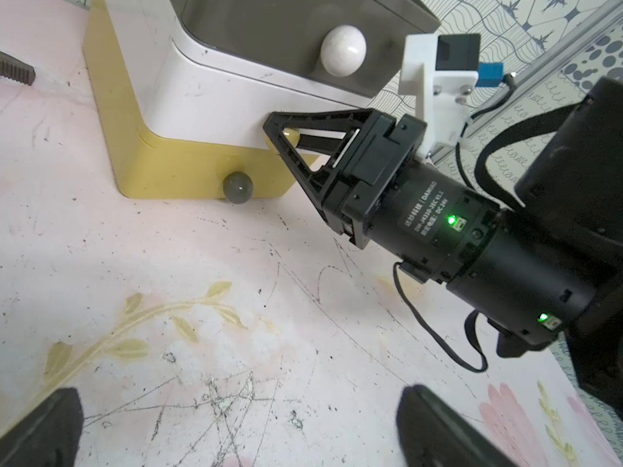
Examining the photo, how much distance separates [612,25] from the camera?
28.34 inches

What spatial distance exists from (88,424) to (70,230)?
0.124 meters

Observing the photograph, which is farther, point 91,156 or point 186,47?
point 91,156

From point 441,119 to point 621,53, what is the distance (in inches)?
27.08

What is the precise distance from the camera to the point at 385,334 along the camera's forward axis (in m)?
0.403

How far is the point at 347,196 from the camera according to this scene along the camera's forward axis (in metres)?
0.212

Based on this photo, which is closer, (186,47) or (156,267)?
(186,47)

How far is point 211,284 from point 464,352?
36.0 centimetres

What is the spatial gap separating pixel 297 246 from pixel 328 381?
130mm

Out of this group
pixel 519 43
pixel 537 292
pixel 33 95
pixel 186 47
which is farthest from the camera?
pixel 519 43

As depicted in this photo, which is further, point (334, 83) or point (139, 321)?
point (334, 83)

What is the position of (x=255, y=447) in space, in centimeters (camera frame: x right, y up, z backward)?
(-4.1, -14.0, -24.0)

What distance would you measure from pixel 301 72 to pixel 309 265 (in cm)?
19.7

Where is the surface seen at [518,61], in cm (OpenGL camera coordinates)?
(40.0, 32.4, -76.0)

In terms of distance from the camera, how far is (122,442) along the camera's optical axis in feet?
0.607

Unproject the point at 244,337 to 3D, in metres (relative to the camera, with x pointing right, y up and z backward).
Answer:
(-0.057, -0.080, -0.277)

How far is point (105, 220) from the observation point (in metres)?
0.241

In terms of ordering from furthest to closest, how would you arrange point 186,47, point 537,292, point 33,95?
1. point 33,95
2. point 537,292
3. point 186,47

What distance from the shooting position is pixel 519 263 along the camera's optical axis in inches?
8.00

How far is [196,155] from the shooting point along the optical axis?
0.838 feet

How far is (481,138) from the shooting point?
86.2 cm

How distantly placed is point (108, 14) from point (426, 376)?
464 mm

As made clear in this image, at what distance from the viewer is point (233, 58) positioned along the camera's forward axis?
19.9 cm
